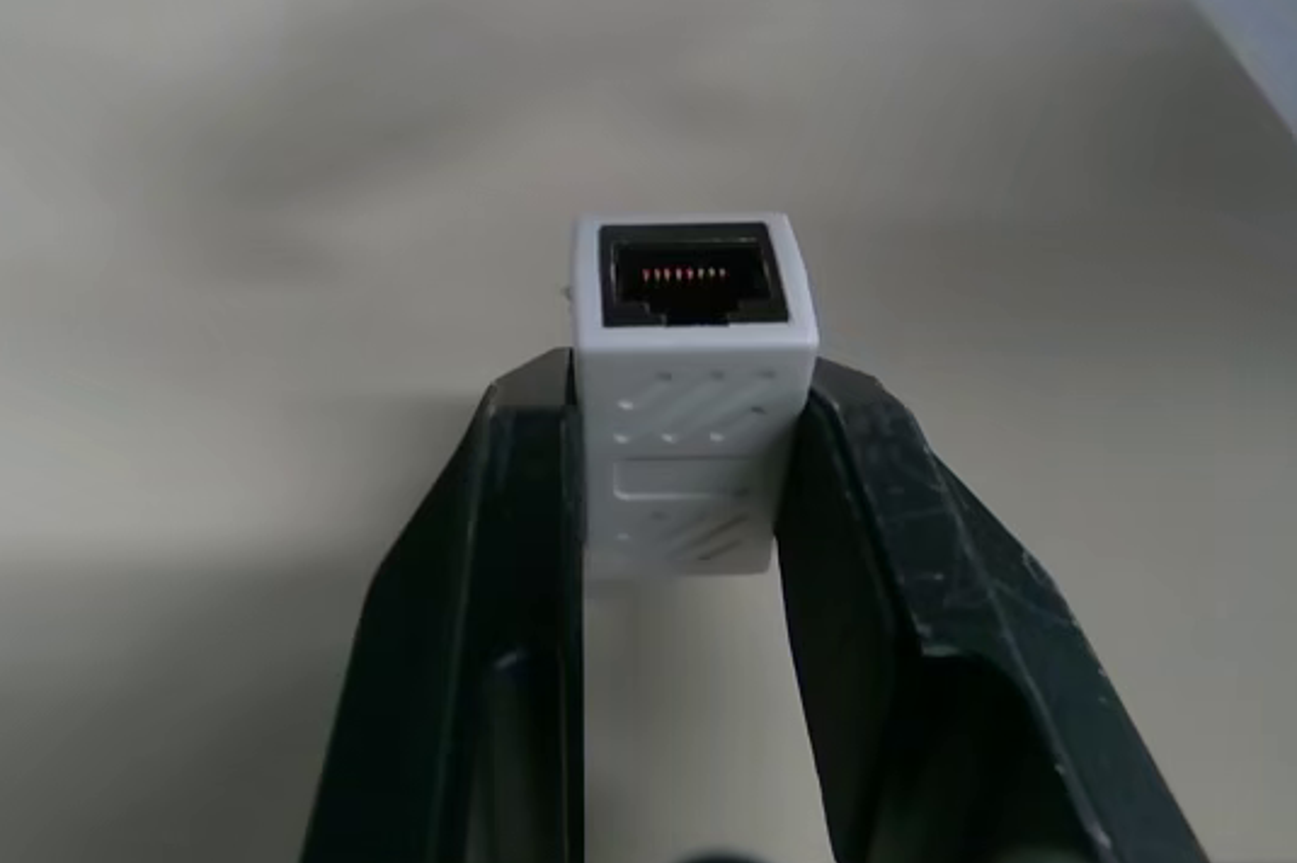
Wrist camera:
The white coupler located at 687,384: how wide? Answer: about 0.020 m
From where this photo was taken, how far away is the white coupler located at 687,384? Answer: about 0.082 m
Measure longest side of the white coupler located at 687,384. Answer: about 0.036 m
